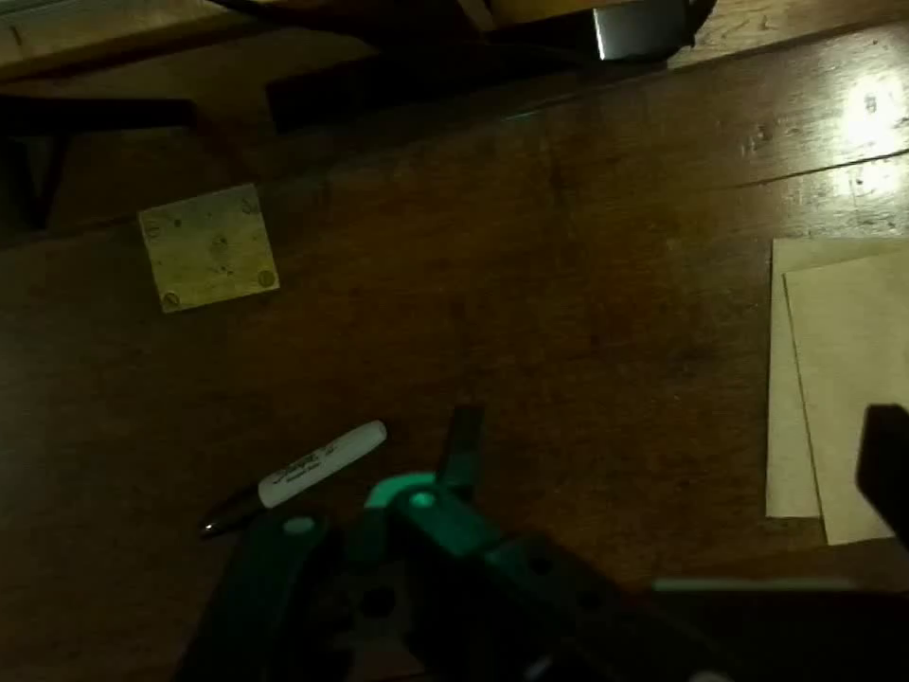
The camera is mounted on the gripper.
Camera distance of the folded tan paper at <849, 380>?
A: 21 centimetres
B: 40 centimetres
B
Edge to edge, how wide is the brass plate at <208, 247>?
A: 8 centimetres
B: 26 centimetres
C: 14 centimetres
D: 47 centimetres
A
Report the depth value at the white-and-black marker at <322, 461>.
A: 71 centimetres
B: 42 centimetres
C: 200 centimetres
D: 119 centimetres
B
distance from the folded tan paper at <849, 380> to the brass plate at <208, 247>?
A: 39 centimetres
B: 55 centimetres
A
